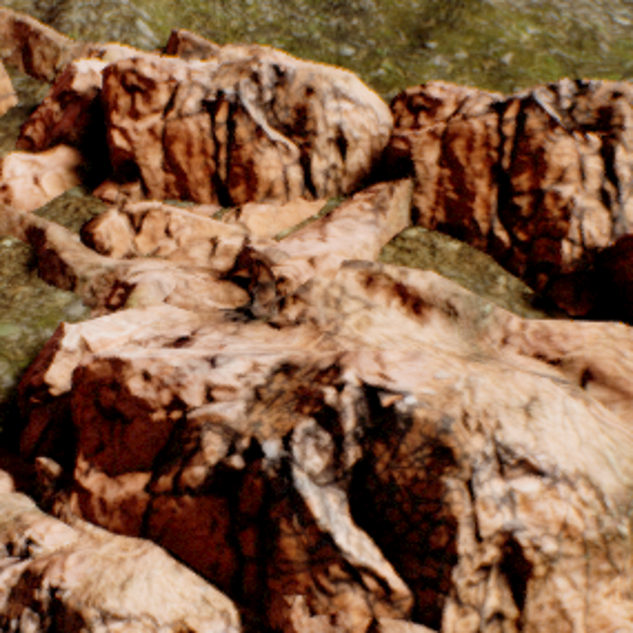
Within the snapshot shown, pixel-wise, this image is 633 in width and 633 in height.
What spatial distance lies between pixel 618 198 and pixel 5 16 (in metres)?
45.4

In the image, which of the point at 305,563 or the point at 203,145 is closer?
the point at 305,563

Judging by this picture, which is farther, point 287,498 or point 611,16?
point 611,16

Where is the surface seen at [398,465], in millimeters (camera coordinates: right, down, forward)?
(2175, 4170, 19878)

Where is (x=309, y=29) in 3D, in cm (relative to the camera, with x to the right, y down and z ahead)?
(-96, -2376, 6203)

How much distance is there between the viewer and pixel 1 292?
33.5 m

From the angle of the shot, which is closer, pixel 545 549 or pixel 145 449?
pixel 545 549

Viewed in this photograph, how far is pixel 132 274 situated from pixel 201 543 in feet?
55.4

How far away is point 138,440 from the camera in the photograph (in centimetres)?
2192

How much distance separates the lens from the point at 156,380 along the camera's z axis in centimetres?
2228

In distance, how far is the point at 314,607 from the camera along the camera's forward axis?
61.2 ft

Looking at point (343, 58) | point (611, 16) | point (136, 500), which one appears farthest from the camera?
point (611, 16)

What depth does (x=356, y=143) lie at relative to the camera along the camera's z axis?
43.3 m

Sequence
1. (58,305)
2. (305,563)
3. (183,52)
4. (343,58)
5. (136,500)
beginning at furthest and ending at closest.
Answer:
1. (343,58)
2. (183,52)
3. (58,305)
4. (136,500)
5. (305,563)

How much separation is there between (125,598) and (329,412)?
7621mm

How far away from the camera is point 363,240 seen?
37099 millimetres

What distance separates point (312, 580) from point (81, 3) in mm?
53598

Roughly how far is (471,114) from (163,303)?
21174 millimetres

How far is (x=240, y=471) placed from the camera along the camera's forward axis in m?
19.7

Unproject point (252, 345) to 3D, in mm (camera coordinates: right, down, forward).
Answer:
(-2565, 1173, 27119)

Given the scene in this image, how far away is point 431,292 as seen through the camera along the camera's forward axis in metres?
32.4

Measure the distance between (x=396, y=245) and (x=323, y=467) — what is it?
21168mm

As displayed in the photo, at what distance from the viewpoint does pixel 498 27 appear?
62.1 metres
